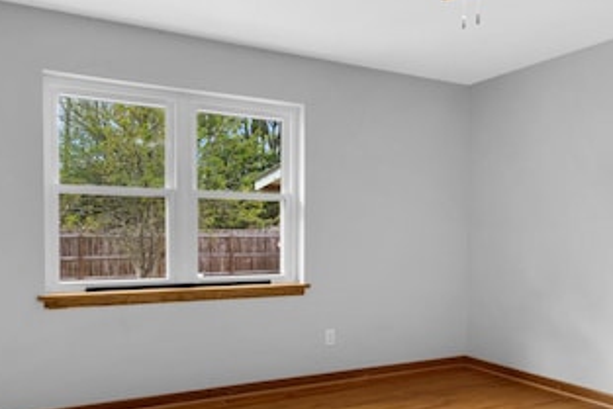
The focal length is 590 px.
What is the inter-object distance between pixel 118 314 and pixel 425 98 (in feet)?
9.63

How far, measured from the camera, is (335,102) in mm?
4564

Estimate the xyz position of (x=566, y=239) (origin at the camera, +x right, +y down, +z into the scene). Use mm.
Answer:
(1912, 257, 4150)

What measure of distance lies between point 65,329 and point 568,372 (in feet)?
11.1

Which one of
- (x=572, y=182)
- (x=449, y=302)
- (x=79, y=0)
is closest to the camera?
(x=79, y=0)

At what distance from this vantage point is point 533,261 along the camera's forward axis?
4.42 meters

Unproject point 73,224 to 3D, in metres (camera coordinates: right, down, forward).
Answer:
(-1.42, 0.12, 3.81)

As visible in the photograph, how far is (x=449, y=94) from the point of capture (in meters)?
5.07

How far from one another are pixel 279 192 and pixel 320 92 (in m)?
0.82

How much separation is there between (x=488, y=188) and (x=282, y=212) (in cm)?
179

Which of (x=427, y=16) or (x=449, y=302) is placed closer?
(x=427, y=16)

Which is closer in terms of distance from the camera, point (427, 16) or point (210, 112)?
point (427, 16)

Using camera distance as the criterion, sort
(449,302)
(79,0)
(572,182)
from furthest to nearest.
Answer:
(449,302), (572,182), (79,0)

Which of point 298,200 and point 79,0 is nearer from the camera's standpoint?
point 79,0

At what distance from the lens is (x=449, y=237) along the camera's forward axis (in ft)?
16.5

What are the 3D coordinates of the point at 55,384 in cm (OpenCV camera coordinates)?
(-146, 107, 364)

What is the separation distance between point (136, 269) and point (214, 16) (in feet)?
5.53

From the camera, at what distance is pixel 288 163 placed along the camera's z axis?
4.49 m

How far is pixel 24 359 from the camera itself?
11.7 ft

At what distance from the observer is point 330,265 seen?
14.8ft

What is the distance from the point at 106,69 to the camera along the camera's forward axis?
3819 mm

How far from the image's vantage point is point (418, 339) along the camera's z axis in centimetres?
485

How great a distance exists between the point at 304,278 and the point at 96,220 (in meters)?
1.49
